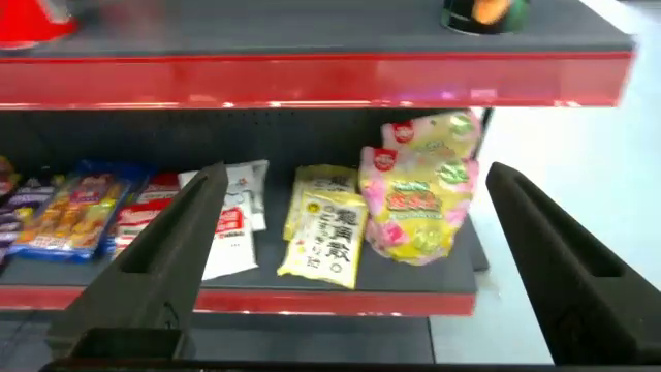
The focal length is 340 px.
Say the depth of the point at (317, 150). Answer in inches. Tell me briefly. Maybe 28.9 inches.
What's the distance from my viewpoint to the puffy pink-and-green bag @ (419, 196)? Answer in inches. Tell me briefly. The puffy pink-and-green bag @ (419, 196) sits about 20.4 inches away.
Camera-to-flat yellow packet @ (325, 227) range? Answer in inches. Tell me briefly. It's about 24.7 inches away.
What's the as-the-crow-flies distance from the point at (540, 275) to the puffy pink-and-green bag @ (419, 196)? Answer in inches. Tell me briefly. Somewhere around 17.1 inches.
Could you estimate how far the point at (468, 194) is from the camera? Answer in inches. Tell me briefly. It's 19.6 inches away.
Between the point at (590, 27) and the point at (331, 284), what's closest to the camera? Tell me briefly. Pretty sure it's the point at (590, 27).
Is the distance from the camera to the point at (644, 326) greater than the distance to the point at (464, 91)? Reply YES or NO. NO
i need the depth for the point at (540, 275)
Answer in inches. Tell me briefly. Roughly 3.6 inches from the viewpoint.
